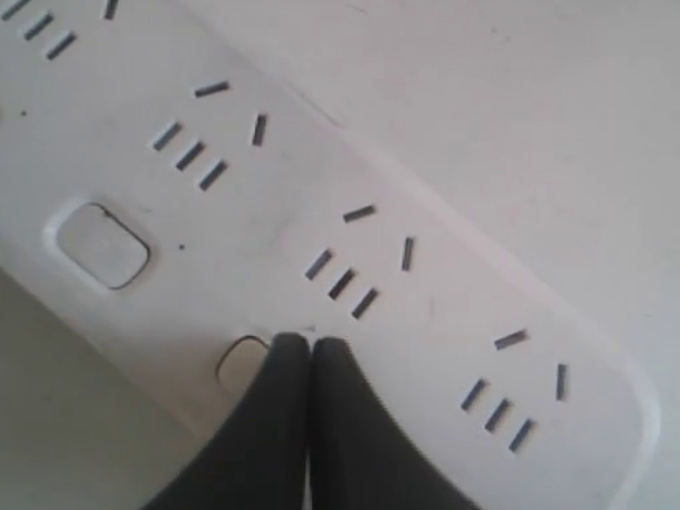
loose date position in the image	not found
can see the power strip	yes
